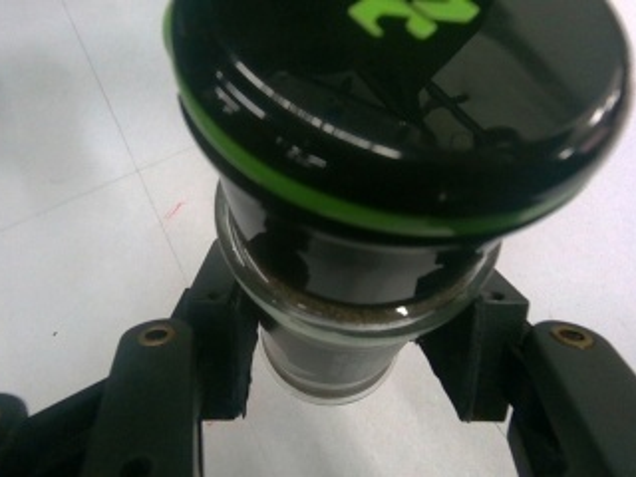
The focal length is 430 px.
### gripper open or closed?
It's closed on the container, with the fingers held apart by it.

### I'd like the distance from the camera to the spot at pixel [44, 221].
24.4 centimeters

### Please determine how far apart the spot at pixel [301, 307] and the wide black lid @ [404, 90] are.
3.6 centimeters

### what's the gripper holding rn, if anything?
It's holding a clear container with a black lid between its fingers.

### Depth to the spot at pixel [148, 70], please.
30.6 centimeters

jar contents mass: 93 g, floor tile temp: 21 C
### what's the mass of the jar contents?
93 g

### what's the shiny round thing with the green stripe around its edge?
It's the black lid on a clear container.

